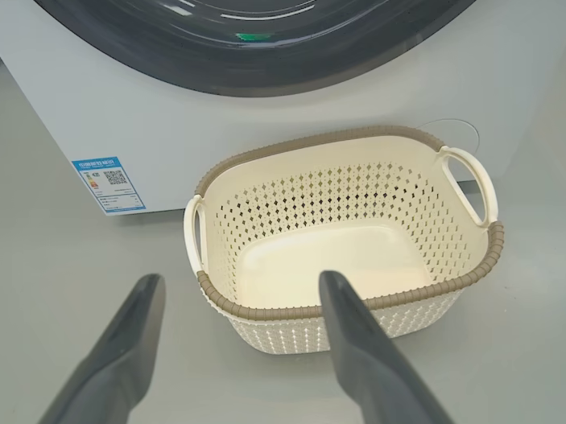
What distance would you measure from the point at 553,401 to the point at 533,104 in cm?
31.2

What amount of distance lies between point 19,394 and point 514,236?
0.626 meters

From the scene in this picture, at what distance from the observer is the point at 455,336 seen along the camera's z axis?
43.7 centimetres

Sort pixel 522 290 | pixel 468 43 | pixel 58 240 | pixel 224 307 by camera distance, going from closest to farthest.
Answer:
pixel 224 307, pixel 468 43, pixel 522 290, pixel 58 240

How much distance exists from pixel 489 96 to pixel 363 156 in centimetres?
14.3

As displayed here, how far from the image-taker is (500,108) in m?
0.471

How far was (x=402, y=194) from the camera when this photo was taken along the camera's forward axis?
49.9 cm

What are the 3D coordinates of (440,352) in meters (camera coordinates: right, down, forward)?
(0.165, 0.149, 0.424)

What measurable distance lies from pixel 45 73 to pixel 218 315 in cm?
33.3

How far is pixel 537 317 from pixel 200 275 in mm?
373

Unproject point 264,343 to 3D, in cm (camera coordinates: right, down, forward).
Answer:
(-1.8, 12.5, 36.7)

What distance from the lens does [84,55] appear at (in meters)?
0.388

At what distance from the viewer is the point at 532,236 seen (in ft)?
1.713

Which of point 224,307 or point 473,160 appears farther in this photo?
point 473,160

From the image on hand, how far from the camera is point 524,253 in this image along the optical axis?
506mm

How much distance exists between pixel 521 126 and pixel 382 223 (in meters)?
0.191

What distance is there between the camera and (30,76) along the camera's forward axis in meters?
0.401

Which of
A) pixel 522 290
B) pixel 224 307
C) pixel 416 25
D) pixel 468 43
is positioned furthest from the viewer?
pixel 522 290

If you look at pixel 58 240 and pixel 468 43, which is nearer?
pixel 468 43

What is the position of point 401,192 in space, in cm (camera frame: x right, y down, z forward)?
(14.1, -2.3, 50.0)

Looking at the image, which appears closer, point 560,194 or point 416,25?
point 416,25

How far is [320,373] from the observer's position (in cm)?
41.1

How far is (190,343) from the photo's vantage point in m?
0.439
